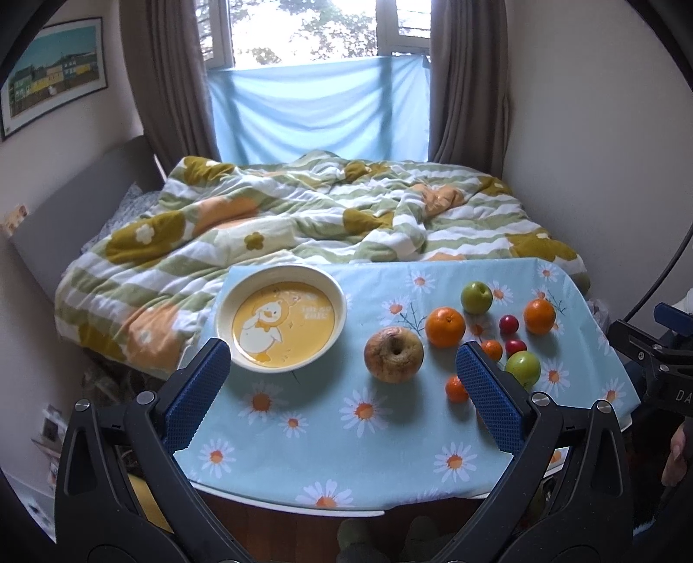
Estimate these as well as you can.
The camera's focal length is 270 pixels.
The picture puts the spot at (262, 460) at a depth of 243 mm.
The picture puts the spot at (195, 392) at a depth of 75 mm.
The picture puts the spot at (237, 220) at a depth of 903 mm.
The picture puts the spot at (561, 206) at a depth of 826 mm.
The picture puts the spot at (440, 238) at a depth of 844 mm.
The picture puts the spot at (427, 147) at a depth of 1512 mm.
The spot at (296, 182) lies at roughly 1037 mm from the camera.
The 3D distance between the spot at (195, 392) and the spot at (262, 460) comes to 255 mm.
